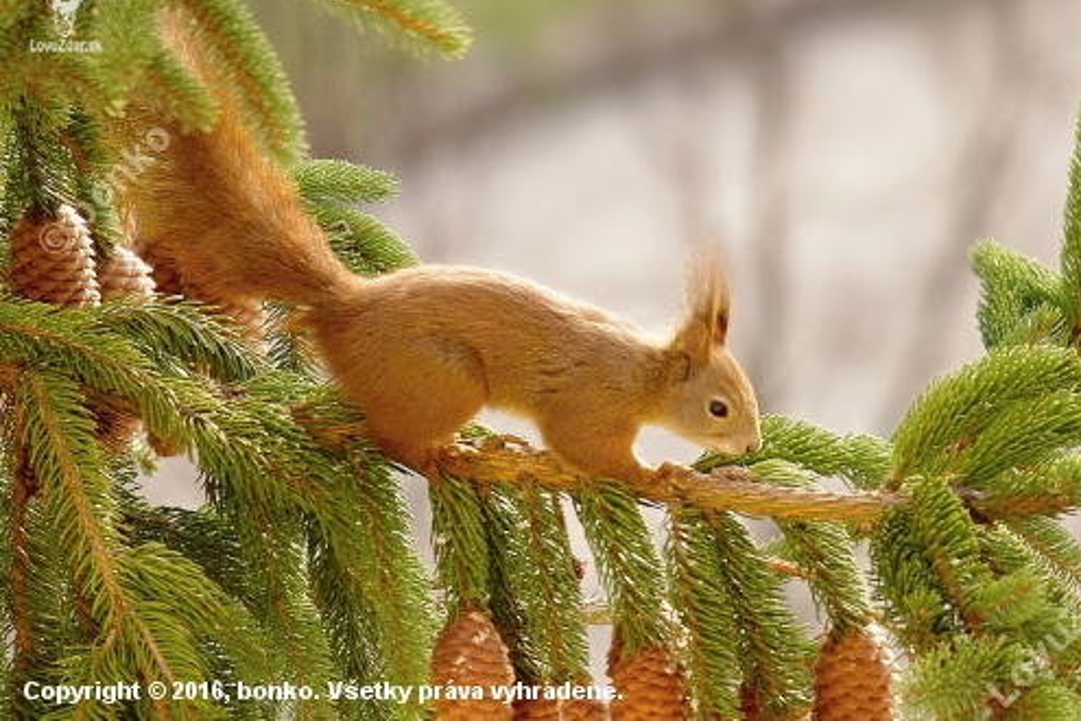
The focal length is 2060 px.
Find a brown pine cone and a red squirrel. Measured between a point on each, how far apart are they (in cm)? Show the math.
Brown pine cone: pixel (53, 261), depth: about 94.0 cm
Red squirrel: pixel (442, 317), depth: about 91.2 cm
Gap in the image plane: about 18.1 cm
Depth gap = 94.0 - 91.2 = 2.8 cm
Straight-line distance = sqrt(gap in the image plane^2 + depth gap^2) = sqrt(18.1^2 + 2.8^2) = 18.3 cm
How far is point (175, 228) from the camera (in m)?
0.915
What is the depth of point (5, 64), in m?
0.731
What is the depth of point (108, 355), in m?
0.871
